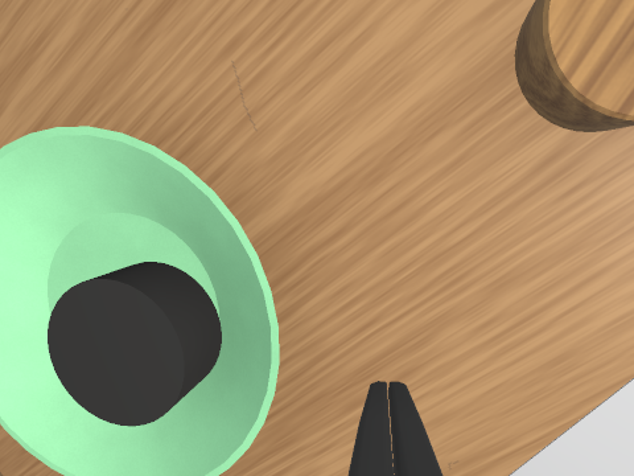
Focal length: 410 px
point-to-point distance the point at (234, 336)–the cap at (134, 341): 36 millimetres
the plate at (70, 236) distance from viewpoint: 189 millimetres
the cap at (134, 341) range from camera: 154 millimetres
